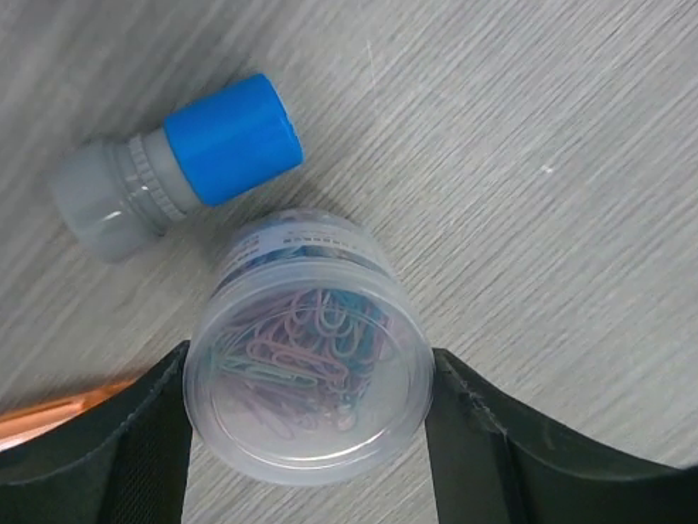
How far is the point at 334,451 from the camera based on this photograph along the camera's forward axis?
129mm

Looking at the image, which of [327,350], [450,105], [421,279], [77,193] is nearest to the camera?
[327,350]

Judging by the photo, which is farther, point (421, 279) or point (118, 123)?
point (421, 279)

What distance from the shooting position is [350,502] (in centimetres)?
23.2

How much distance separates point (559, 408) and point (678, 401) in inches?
2.10

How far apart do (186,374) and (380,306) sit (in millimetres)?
45

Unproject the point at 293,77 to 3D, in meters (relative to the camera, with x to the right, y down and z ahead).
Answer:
(-0.016, -0.055, 0.167)

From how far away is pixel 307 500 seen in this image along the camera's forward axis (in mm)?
229

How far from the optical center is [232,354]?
0.122m

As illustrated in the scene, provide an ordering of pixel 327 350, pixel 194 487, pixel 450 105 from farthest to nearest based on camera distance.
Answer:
pixel 194 487 > pixel 450 105 > pixel 327 350

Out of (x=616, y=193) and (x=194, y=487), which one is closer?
(x=616, y=193)

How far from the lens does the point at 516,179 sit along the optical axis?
18.8 cm

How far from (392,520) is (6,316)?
175 mm

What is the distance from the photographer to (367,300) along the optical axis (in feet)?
0.404

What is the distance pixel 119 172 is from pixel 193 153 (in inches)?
0.96

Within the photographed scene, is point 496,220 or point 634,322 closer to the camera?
point 496,220

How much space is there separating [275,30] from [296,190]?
0.047 m

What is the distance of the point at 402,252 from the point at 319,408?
79 millimetres

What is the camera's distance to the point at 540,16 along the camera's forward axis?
6.69 inches

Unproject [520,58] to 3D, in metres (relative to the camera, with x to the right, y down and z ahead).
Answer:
(0.052, -0.062, 0.174)

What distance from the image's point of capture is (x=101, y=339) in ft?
0.619

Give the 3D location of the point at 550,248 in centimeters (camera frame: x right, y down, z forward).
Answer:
(7.1, -0.5, 20.0)

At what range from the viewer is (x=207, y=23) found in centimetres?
15.8
